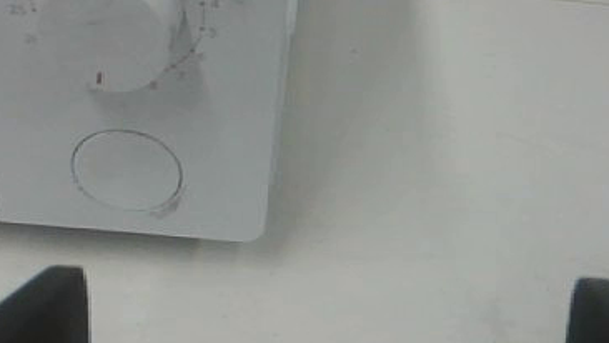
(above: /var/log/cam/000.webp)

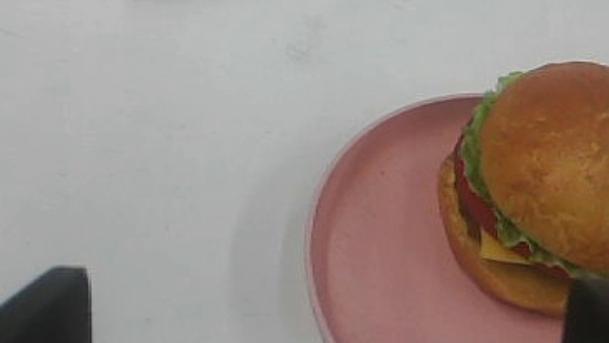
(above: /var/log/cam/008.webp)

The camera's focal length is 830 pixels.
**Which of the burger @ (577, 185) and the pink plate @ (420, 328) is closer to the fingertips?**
burger

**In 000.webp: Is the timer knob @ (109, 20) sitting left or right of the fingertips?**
left

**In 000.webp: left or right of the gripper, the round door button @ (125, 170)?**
left

